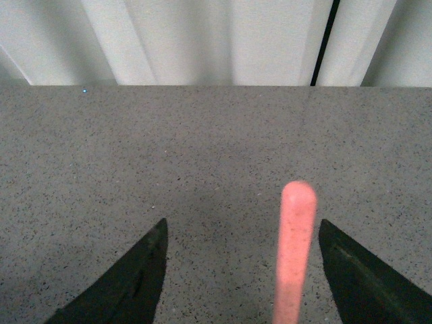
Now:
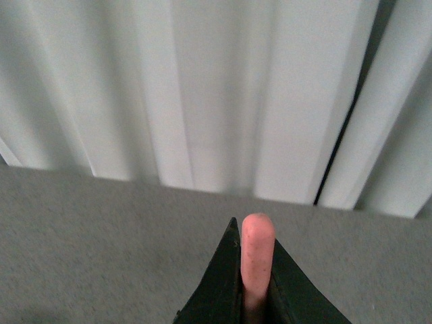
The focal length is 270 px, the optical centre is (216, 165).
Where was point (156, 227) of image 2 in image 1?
[111, 132]
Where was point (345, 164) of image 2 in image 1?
[351, 14]
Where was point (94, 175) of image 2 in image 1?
[31, 84]
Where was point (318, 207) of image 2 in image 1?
[316, 87]
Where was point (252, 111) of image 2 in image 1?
out of view
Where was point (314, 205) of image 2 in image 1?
[311, 86]
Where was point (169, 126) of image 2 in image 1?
out of view
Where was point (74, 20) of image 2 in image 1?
out of view
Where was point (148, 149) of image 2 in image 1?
[90, 38]
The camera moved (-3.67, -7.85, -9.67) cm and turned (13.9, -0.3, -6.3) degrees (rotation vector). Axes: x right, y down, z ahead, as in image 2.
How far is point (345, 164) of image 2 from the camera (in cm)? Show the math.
Match in image 1: (351, 14)
Lens distortion: small
Corrected for the turn = (351, 14) rotated by (-13.9, 0.3, 6.3) degrees = (352, 104)
Shift in y = 104 - 164 = -60 px
Pixels from centre = 104 - 165 = -61 px
Depth = (focal length * move down - pixels from centre * move ahead) / shift = (270 * (-7.85) - (-61) * (-9.67)) / (-60) = (-2119.5 - 589.87) / (-60) = -2709.37 / (-60) = 45.2 cm
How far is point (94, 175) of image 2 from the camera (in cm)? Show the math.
Match in image 1: (31, 84)
Lens distortion: small
Corrected for the turn = (31, 84) rotated by (-13.9, 0.3, 6.3) degrees = (48, 133)
Shift in x = 48 - 94 = -46 px
Pixels from centre = 48 - 216 = -168 px
Depth = (focal length * move right - pixels from centre * move ahead) / shift = (270 * (-3.67) - (-168) * (-9.67)) / (-46) = (-990.9 - 1624.56) / (-46) = -2615.46 / (-46) = 56.9 cm
